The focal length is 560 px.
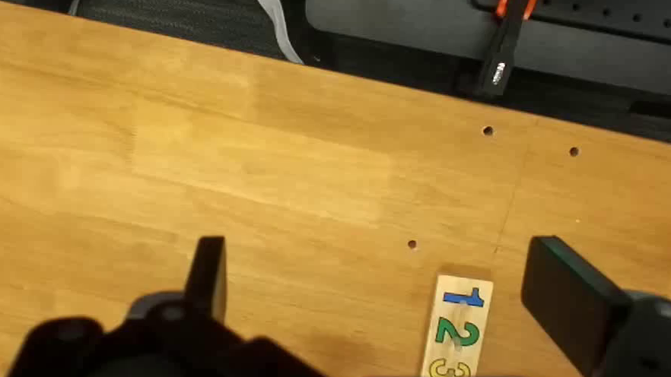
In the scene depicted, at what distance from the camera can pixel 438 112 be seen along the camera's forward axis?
1.793 ft

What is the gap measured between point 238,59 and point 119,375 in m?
0.477

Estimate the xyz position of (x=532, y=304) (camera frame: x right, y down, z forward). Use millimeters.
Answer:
(55, 33, 164)

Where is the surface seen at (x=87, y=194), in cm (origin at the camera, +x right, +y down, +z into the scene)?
(-27.1, 0.7, 58.7)

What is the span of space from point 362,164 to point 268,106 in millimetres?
110

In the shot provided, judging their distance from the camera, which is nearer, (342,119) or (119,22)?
(342,119)

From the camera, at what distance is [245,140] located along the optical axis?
563 mm

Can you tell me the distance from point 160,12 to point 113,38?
2.691 feet

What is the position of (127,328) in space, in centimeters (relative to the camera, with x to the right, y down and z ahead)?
(-4.3, 2.9, 11.2)

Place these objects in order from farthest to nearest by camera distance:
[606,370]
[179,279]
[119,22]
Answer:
[119,22], [179,279], [606,370]

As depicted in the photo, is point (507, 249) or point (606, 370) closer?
point (606, 370)

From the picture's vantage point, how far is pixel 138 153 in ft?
1.880

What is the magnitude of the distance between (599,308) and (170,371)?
9.6 centimetres

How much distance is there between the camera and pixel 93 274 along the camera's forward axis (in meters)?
0.604

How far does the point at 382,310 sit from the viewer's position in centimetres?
58.8

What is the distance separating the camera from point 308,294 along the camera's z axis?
591 millimetres

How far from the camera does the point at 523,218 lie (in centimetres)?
56.1

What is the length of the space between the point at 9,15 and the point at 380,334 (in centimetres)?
51.3

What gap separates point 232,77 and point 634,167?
1.274 feet

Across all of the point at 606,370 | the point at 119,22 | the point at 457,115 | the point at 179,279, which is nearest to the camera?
the point at 606,370

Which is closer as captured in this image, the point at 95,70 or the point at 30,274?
the point at 95,70

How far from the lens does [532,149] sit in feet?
1.797

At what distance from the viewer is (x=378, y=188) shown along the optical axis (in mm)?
564
